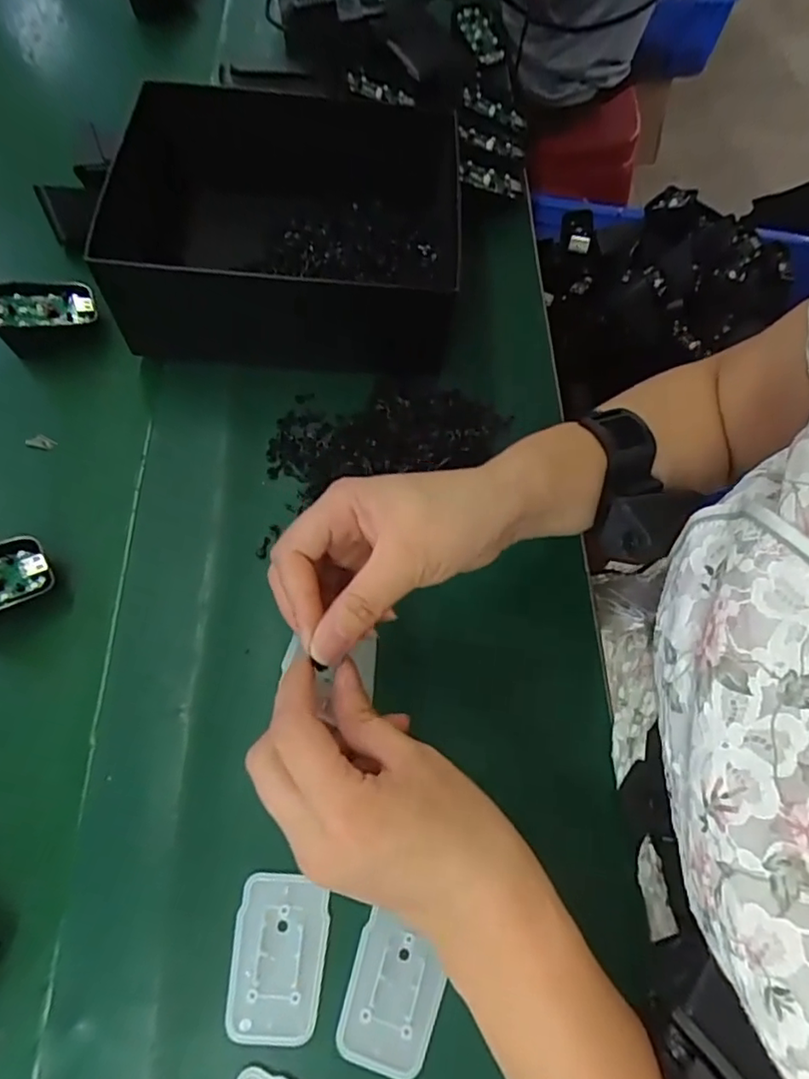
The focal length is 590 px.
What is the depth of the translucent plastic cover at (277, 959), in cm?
29.3
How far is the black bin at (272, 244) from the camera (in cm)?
45.0
